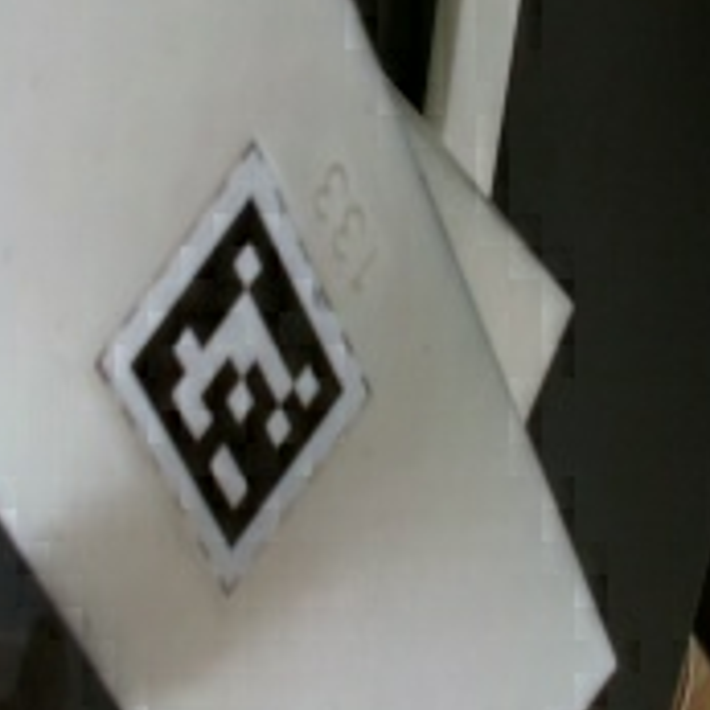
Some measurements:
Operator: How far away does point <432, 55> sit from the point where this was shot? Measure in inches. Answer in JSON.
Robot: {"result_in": 9.7}
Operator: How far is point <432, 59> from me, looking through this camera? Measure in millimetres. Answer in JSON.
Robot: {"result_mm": 245}
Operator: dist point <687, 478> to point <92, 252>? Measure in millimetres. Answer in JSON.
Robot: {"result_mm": 296}
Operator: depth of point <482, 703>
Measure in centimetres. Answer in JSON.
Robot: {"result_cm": 9.8}
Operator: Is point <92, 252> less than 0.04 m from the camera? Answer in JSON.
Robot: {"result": false}
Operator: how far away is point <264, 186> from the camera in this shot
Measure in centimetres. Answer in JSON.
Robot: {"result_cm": 7.9}
